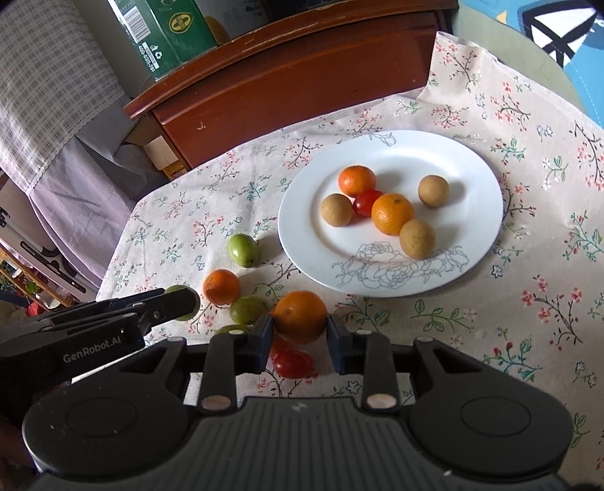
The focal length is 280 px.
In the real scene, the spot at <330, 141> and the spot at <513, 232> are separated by 0.23 metres, point to point.
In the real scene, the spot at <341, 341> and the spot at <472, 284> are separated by 0.13 metres, point to point.
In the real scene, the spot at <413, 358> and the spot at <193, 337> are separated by 0.20 metres, point to point.
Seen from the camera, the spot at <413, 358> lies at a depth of 0.08 metres.
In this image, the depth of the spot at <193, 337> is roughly 0.23 metres.
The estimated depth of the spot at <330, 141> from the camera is 0.32 metres.
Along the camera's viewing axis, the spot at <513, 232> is 0.17 metres out.
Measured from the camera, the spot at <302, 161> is 0.34 metres away.
